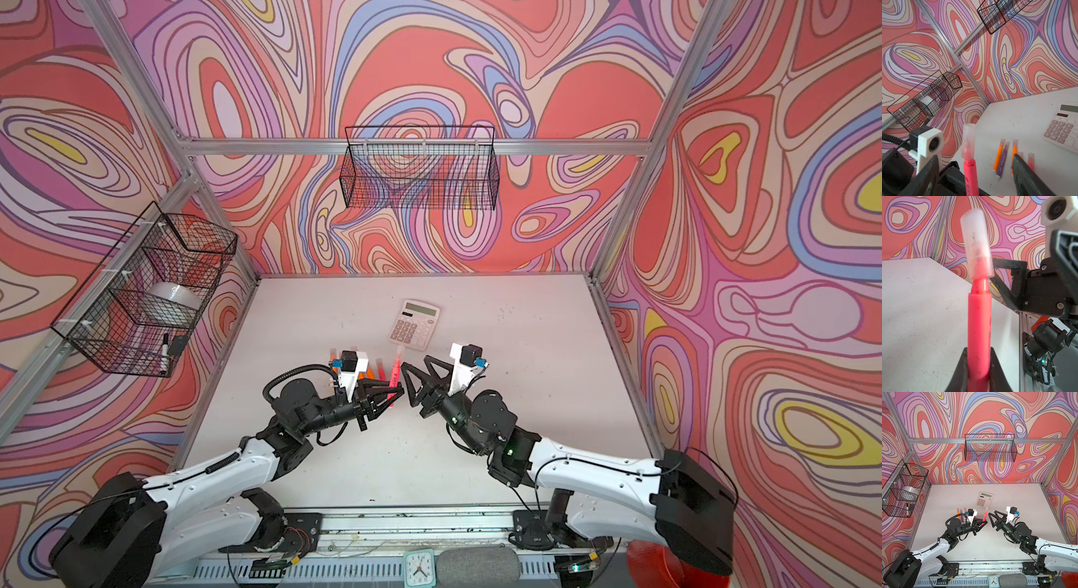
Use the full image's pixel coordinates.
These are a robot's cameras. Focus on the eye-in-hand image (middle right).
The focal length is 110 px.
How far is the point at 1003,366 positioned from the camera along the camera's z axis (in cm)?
34.9

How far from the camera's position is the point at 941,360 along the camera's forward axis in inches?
11.04

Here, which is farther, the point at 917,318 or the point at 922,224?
the point at 922,224

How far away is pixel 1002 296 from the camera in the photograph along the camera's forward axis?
5.68 inches

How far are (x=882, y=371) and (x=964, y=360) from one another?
25.5 centimetres

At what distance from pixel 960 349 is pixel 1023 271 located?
0.277 meters

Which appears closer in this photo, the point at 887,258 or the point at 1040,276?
the point at 1040,276

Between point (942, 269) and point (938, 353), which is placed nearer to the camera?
point (938, 353)

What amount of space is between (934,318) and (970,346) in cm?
34.5

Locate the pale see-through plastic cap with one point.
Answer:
(977, 245)

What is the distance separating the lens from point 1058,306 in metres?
0.119

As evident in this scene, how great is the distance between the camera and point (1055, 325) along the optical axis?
37.7 cm

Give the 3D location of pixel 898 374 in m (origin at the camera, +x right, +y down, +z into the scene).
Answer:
(-0.167, 0.154, 0.222)

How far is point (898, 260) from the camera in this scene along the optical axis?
21.74 inches

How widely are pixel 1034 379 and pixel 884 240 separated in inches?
31.61

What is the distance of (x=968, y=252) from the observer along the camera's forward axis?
6.2 centimetres

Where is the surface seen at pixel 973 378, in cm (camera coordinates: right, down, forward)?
(-0.4, 4.6, 6.4)

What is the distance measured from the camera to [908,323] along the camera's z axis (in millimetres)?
317
